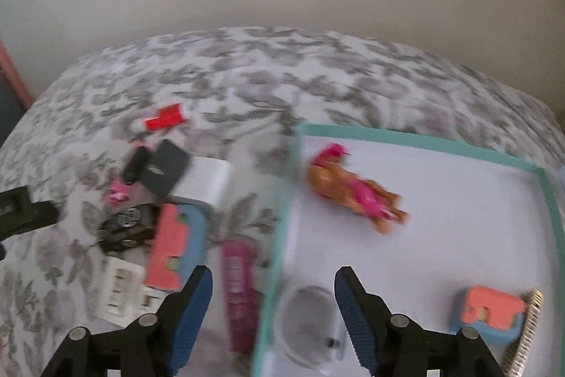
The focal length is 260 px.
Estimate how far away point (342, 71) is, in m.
0.29
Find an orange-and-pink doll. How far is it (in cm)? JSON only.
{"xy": [354, 189], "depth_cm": 16.3}
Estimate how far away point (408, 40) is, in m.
0.34
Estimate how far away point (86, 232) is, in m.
0.22
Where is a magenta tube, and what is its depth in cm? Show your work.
Pixel: (239, 293)
Endpoints: (224, 297), (255, 295)
Apparent span = √((255 - 224)² + (297 - 295)²) = 31 px
Physical span ≈ 2.1 cm
Depth = focal length · physical span / apparent span = 260 · 2.1 / 31 = 17.6 cm
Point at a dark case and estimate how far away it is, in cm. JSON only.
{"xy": [165, 168], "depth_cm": 19.0}
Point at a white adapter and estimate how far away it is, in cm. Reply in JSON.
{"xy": [123, 297], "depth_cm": 15.9}
